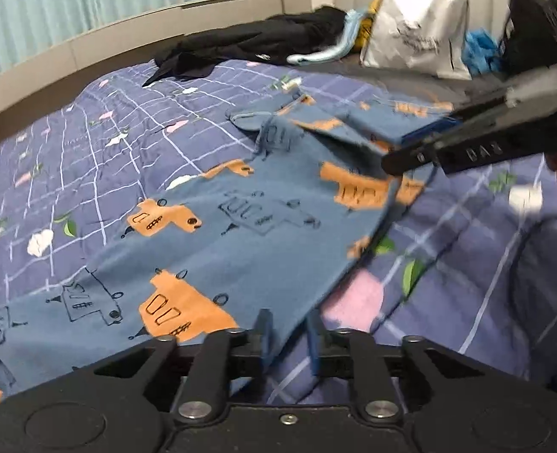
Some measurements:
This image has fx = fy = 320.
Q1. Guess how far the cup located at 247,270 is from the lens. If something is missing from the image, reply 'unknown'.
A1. unknown

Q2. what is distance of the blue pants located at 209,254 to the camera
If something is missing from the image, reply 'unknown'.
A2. around 223 mm

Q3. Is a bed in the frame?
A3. yep

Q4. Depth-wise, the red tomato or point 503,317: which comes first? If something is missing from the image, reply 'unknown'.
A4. unknown

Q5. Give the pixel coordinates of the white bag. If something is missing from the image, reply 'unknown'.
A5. 418,41

